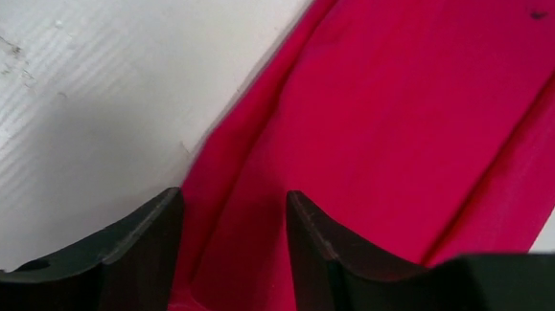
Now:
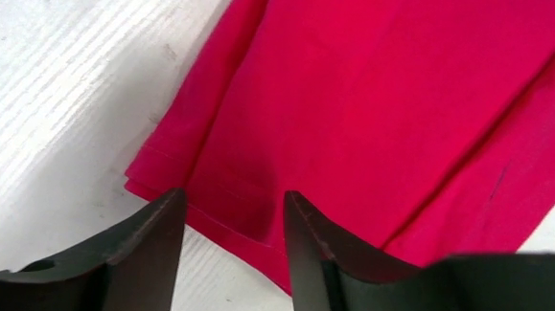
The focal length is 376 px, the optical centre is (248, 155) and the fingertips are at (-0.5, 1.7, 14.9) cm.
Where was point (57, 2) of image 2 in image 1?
[73, 100]
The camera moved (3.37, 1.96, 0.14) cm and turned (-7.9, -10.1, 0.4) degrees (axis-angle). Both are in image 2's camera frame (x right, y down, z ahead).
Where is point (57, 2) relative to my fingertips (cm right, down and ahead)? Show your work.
In image 1: (73, 100)
Lens distortion: small
With the camera's turn undone = (73, 100) rotated by (7.9, 10.1, -0.4) degrees = (144, 52)
Disparity in x = 144 - 57 = 87 px
Pixels from centre = 144 - 248 = -104 px
Depth = (focal length * move right - pixels from centre * move ahead) / disparity = (376 * 3.37 - (-104) * 0.14) / 87 = (1267.12 - (-14.56)) / 87 = 1281.68 / 87 = 14.7 cm
Right of the camera ≈ -7.6 cm
Down from the camera ≈ -6.1 cm
From the fingertips = (right, down, depth) - fingertips = (-7.6, -6.1, 14.7) - (-0.5, 1.7, 14.9) = (-7.1, -7.8, -0.2) cm
Between the fingers? no
